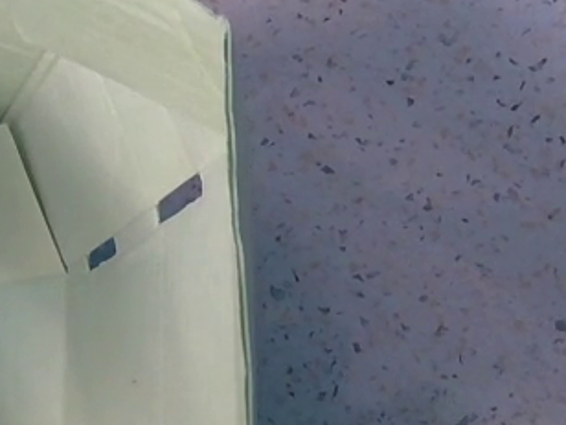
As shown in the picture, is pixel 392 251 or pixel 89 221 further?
pixel 392 251

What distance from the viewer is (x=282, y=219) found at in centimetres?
21.4

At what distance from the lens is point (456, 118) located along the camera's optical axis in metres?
0.215

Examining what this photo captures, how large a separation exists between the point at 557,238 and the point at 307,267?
2.70 inches

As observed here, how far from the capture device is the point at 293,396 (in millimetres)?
198

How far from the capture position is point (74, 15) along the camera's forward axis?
115 mm

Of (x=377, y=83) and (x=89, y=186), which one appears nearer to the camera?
(x=89, y=186)

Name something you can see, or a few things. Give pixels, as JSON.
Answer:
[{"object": "upright card wall", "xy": [182, 409]}]

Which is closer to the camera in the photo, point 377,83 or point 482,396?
point 482,396

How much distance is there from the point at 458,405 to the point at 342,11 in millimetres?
123

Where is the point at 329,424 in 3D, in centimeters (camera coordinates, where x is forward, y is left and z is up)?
(19.4, -1.3, -5.8)

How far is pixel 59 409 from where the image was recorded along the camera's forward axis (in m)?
0.192

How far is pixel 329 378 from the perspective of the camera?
198mm

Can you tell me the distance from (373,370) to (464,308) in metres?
0.030

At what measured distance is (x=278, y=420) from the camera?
19.6 centimetres

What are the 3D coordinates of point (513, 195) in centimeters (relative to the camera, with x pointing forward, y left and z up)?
(20.6, -6.4, 0.4)

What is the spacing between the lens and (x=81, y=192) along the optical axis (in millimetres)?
177

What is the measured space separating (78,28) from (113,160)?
46 mm
